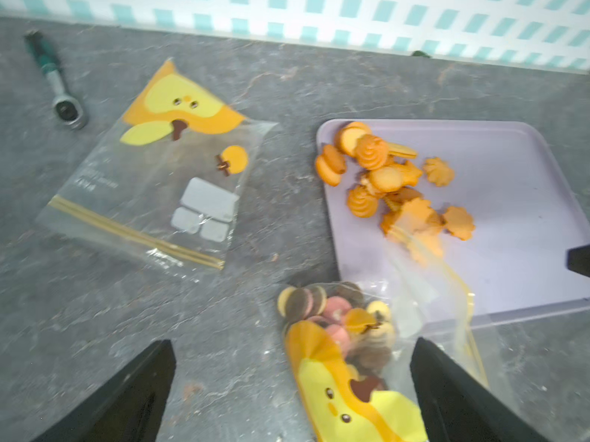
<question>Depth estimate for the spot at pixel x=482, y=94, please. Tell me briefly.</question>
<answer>Roughly 0.445 m.</answer>
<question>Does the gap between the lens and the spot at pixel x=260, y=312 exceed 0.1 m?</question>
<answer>Yes</answer>
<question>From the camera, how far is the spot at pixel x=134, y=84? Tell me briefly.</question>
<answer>0.327 m or so.</answer>
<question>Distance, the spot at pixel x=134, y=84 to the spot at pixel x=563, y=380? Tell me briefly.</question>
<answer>Around 0.623 m.</answer>
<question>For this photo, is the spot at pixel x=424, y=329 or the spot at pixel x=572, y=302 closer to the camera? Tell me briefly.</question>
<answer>Looks like the spot at pixel x=424, y=329.</answer>
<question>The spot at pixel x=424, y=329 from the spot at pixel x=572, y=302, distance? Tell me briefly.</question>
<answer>Somewhere around 0.214 m.</answer>
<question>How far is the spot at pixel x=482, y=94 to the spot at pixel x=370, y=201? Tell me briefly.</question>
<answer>approx 0.332 m</answer>
